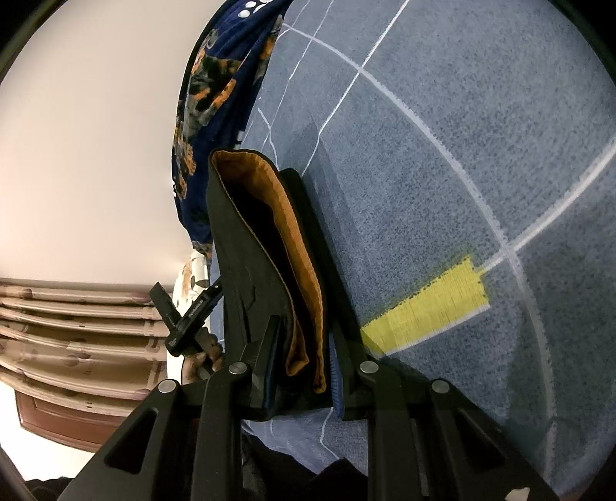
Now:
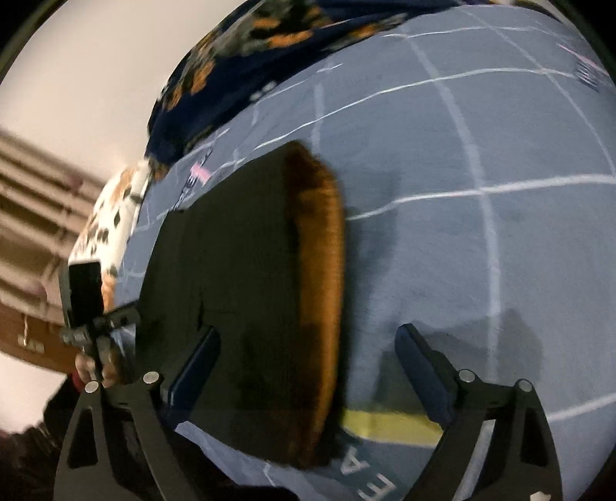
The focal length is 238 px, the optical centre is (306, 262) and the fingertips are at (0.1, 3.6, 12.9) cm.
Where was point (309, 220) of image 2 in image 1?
[268, 190]
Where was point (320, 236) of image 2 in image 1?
[274, 194]
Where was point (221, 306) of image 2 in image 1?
[251, 297]
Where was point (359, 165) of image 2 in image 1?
[296, 136]
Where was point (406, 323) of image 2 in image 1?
[363, 206]
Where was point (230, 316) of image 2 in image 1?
[257, 301]
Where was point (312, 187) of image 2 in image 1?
[253, 169]
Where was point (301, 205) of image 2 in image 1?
[258, 186]
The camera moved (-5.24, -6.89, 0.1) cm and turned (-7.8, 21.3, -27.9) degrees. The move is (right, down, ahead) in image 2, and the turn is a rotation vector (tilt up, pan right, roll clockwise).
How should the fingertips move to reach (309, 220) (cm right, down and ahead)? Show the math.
In image 1: (268, 190)
Lens distortion: small
With the camera's turn undone = (268, 190) rotated by (7.8, -21.3, 27.9) degrees = (222, 109)
Parallax in y = 109 − 220 = -111 px
Pixels from centre = 109 − 262 = -153 px
Depth = (focal length × move down − pixels from centre × move ahead) / parallax = (238 × (-6.89) − (-153) × 0.1) / (-111) = (-1639.82 − (-15.3)) / (-111) = -1624.52 / (-111) = 14.6 cm
Right of the camera = (x − centre x) × depth / focal length = (309 − 306) × 14.6 / 238 = 0.2 cm
Down from the camera = (y − centre y) × depth / focal length = (220 − 262) × 14.6 / 238 = -2.6 cm
From the fingertips = (right, down, depth) − fingertips = (0.2, -2.6, 14.6) − (0.1, 3.6, 12.9) = (0.1, -6.2, 1.7) cm
Would the fingertips close on that exact spot? no
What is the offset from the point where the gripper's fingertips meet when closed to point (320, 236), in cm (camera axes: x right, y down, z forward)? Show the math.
In image 1: (274, 194)
Lens distortion: small
With the camera's turn undone = (274, 194) rotated by (7.8, -21.3, 27.9) degrees = (226, 117)
Parallax in y = 117 − 236 = -119 px
Pixels from centre = 117 − 262 = -145 px
Depth = (focal length × move down − pixels from centre × move ahead) / parallax = (238 × (-6.89) − (-145) × 0.1) / (-119) = (-1639.82 − (-14.5)) / (-119) = -1625.32 / (-119) = 13.7 cm
Right of the camera = (x − centre x) × depth / focal length = (320 − 306) × 13.7 / 238 = 0.8 cm
Down from the camera = (y − centre y) × depth / focal length = (236 − 262) × 13.7 / 238 = -1.5 cm
From the fingertips = (right, down, depth) − fingertips = (0.8, -1.5, 13.7) − (0.1, 3.6, 12.9) = (0.7, -5.1, 0.8) cm
Would the fingertips close on that exact spot? no
